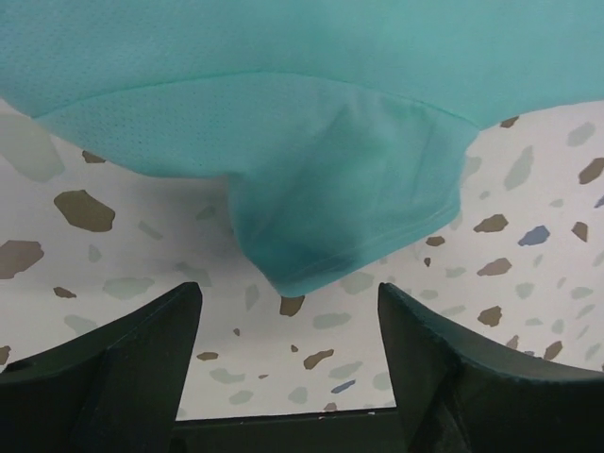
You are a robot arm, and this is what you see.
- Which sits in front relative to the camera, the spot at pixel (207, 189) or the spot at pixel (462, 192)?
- the spot at pixel (207, 189)
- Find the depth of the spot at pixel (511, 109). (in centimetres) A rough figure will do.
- approximately 16 centimeters
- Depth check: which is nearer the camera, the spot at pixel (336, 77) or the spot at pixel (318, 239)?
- the spot at pixel (336, 77)
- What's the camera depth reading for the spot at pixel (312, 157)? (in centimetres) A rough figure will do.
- approximately 14 centimeters
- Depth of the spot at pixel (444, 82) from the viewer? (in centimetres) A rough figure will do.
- approximately 15 centimeters
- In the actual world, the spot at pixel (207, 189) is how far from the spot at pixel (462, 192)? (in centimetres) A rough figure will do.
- approximately 12 centimeters
